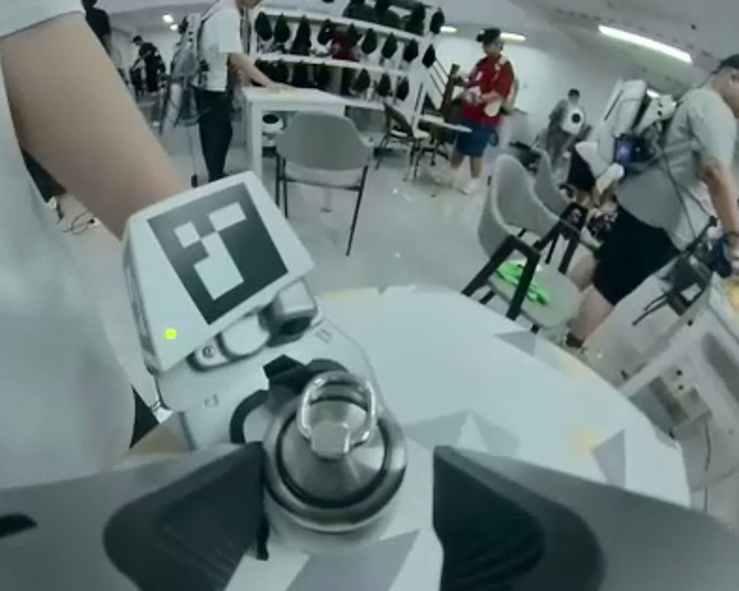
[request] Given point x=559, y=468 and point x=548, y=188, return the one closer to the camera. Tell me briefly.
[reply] The closer one is point x=559, y=468.
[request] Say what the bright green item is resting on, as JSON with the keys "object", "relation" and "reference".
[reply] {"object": "bright green item", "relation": "on", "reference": "seat of a grey chair"}
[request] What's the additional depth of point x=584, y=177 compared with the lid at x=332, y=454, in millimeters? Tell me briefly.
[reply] About 2515 mm.
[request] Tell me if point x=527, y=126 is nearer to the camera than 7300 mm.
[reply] Yep.
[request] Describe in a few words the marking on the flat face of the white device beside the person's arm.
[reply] A black-and-white square marker
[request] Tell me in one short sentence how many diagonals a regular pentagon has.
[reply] A regular pentagon has five diagonals.
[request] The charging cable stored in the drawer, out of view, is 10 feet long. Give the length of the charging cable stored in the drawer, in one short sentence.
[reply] The charging cable is 10 feet long.
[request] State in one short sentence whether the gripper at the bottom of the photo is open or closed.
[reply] The gripper is open, with its jaws apart.
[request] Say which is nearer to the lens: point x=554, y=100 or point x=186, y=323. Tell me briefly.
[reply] Point x=186, y=323 is closer to the camera.
